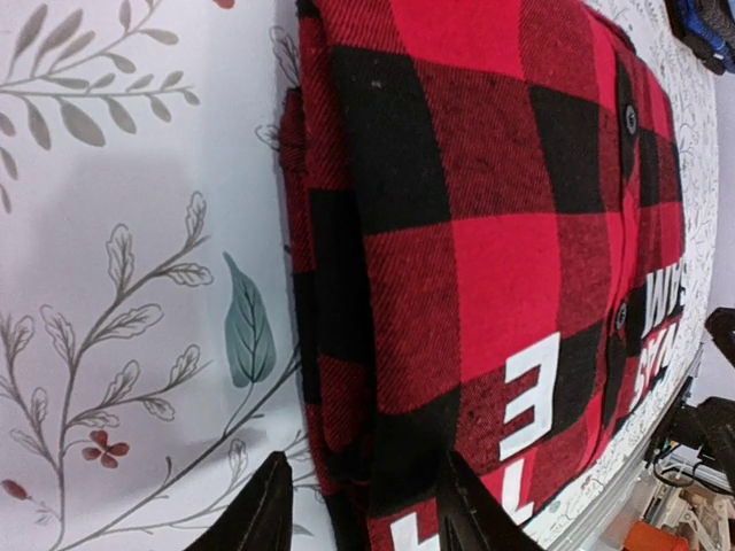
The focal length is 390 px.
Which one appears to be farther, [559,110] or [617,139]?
[617,139]

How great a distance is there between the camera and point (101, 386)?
77 millimetres

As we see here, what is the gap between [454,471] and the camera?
8.0cm

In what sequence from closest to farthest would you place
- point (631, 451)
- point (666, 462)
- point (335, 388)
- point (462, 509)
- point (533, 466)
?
point (462, 509) → point (335, 388) → point (533, 466) → point (631, 451) → point (666, 462)

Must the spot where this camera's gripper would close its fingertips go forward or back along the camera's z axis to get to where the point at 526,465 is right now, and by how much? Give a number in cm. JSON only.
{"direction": "forward", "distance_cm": 2.1}

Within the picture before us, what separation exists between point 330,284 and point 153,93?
0.196 feet

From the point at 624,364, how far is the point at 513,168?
0.424 ft

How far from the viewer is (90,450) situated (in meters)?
0.076

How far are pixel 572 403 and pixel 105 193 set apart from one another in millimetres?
156

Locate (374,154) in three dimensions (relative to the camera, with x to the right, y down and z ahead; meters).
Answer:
(0.002, -0.022, 0.073)

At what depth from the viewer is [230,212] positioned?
0.089 metres

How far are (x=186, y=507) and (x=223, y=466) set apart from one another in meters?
0.019

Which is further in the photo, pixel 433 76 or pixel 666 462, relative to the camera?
pixel 666 462

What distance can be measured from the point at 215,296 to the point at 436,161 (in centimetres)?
6.0

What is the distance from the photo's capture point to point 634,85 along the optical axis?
13.3 centimetres

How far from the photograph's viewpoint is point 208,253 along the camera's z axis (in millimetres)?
87

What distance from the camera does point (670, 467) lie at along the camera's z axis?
0.603 metres

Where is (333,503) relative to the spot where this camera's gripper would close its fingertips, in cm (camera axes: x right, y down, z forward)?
(-1.0, 2.5, 2.0)

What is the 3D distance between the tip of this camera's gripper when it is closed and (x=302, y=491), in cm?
3.5

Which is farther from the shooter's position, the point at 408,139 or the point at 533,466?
the point at 533,466

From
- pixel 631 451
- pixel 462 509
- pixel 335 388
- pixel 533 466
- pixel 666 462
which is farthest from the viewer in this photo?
pixel 666 462

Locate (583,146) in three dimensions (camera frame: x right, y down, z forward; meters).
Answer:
(0.071, -0.040, 0.109)

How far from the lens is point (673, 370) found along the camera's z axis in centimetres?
39.4

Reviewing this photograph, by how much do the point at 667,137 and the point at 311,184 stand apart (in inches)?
8.92

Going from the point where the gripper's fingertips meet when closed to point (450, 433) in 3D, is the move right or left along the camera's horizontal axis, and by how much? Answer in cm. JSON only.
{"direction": "right", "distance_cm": 2.2}

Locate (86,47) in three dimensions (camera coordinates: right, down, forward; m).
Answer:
(-0.062, -0.050, 0.062)

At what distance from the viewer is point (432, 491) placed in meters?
0.096
